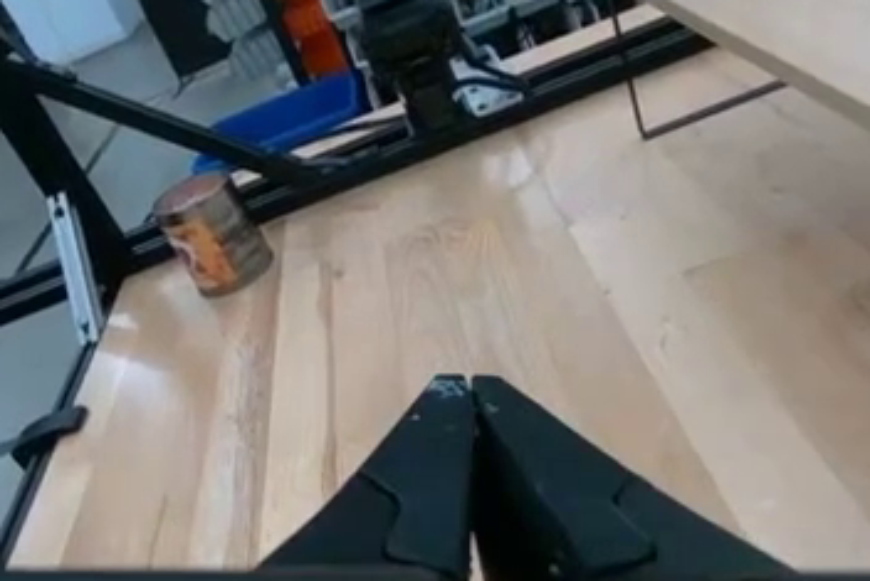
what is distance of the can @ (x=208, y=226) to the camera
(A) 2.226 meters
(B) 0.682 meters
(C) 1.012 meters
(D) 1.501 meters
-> (B) 0.682 meters
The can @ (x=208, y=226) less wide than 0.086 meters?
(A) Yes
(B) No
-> (A) Yes
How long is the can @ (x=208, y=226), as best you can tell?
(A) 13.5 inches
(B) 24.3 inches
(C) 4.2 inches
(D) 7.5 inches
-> (C) 4.2 inches
